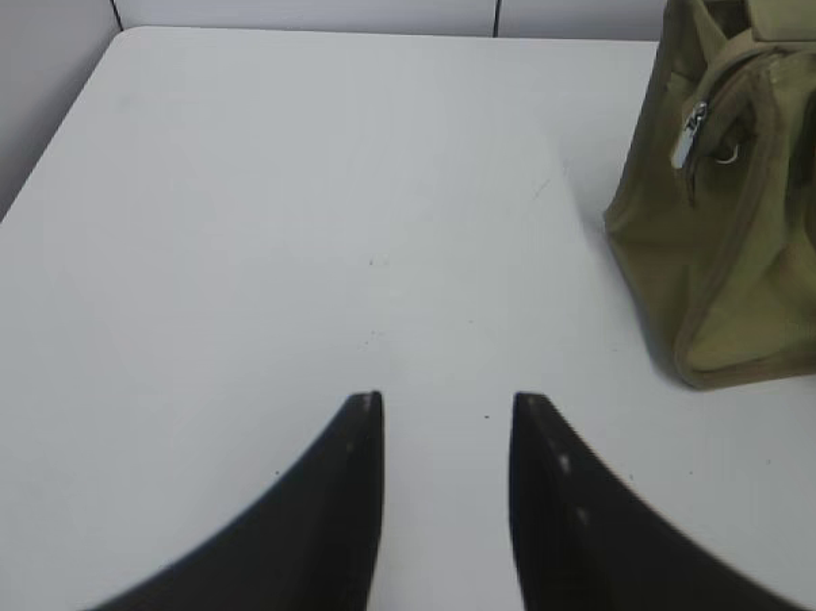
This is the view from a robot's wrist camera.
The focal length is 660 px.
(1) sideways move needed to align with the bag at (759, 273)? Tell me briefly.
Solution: It's 0.165 meters to the right.
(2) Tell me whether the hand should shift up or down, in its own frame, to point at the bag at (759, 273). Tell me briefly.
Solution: It's down.
